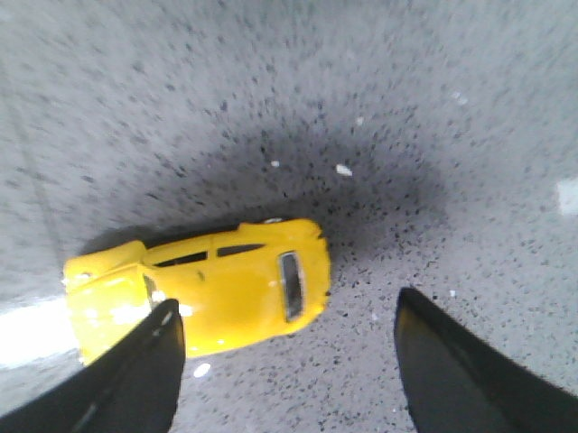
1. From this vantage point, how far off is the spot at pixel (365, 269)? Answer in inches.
8.0 inches
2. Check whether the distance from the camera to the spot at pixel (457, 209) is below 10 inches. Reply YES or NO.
YES
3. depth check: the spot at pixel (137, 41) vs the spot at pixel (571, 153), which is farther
the spot at pixel (571, 153)
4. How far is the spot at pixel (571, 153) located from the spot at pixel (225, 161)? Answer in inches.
6.4 inches
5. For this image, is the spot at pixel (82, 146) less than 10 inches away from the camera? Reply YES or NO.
YES
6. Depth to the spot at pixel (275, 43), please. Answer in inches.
7.3 inches
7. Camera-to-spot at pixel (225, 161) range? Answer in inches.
7.4 inches
